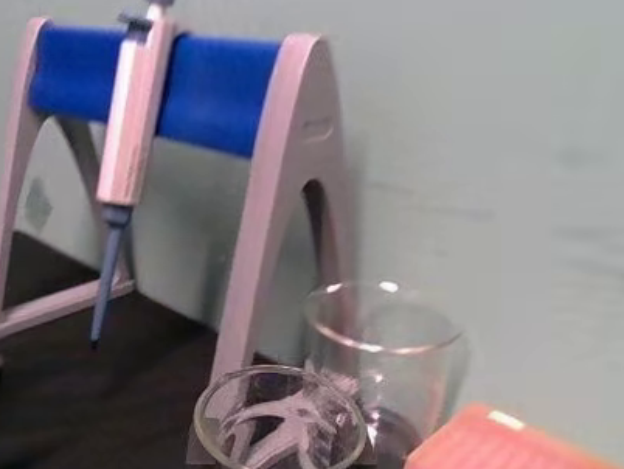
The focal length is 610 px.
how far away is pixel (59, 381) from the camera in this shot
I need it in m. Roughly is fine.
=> 0.47 m.
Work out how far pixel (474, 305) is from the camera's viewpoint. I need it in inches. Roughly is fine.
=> 16 in.
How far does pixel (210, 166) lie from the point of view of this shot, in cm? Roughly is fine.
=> 54 cm.
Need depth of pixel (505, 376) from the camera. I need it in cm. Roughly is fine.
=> 41 cm.
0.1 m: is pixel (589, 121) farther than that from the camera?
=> Yes.
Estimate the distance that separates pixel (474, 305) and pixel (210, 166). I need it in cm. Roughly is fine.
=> 26 cm.
